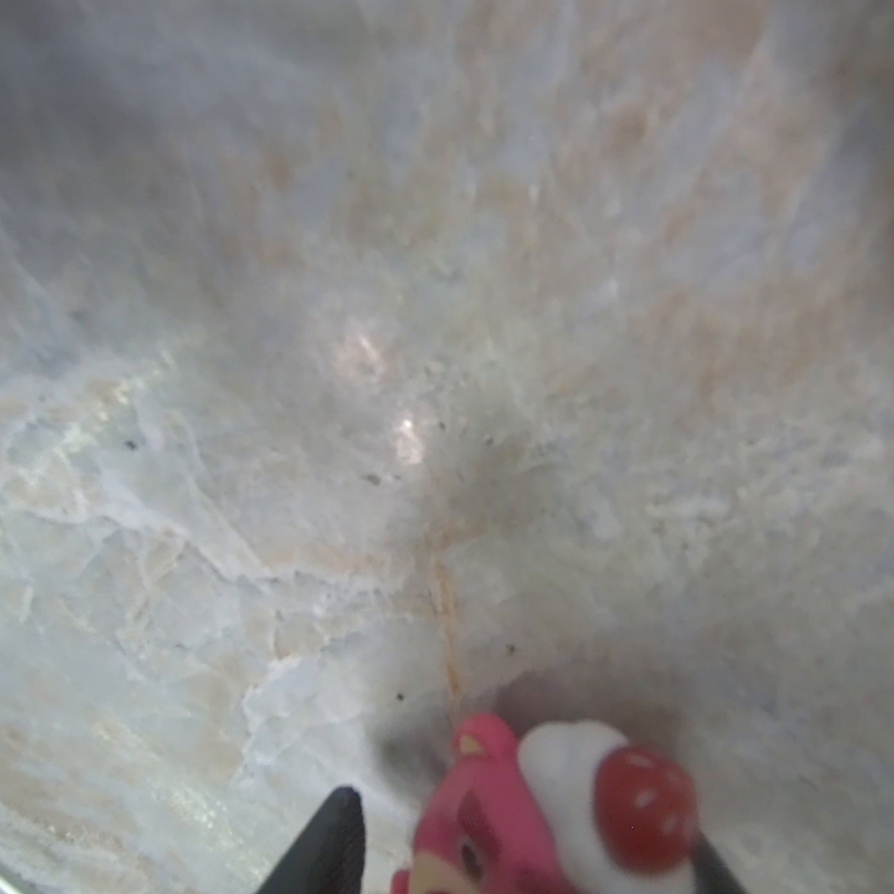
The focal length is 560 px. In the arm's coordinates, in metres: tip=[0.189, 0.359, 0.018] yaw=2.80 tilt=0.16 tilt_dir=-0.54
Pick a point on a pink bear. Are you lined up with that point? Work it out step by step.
Pink bear: pixel (521, 884)
Spot straight below the gripper: (494, 818)
Error right in the image ≈ 0.007 m
Error up in the image ≈ 0.017 m (measured parallel to the ground, though from here the point appears below the landing spot)
Image right, in the arm's axes = (cos(yaw), sin(yaw)) = (cos(2.80), sin(2.80)) = (-0.942, 0.335)
Image up, in the arm's axes = (-sin(yaw), cos(yaw)) = (-0.335, -0.942)
Move = error right × image right + error up × image up = 0.007 × (-0.942, 0.335) + 0.017 × (-0.335, -0.942) = (-0.012, -0.014) m
New position = tip + move = (0.189, 0.359) + (-0.012, -0.014) = (0.177, 0.345) m
Length of the move = √((-0.012)² + (-0.014)²) = 0.018 m
Lined up (within 0.02 m)? 0.018 < 0.02, so yes
